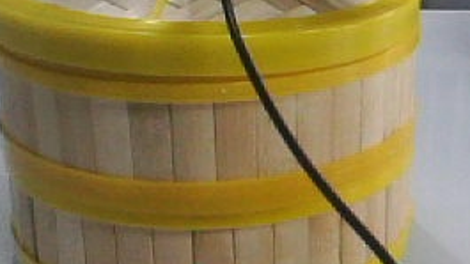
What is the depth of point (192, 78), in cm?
35.2
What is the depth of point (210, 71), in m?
0.351
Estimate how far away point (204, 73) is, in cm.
35.1
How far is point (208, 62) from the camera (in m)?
0.349
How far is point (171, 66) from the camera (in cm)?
34.9
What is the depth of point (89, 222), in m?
0.392
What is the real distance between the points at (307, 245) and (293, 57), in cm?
8.9
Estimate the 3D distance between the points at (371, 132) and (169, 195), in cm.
9.7
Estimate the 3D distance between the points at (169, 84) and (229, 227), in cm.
7.0
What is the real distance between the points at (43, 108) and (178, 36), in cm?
7.5
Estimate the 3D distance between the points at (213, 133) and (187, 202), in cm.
3.3
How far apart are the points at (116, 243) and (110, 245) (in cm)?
0.3
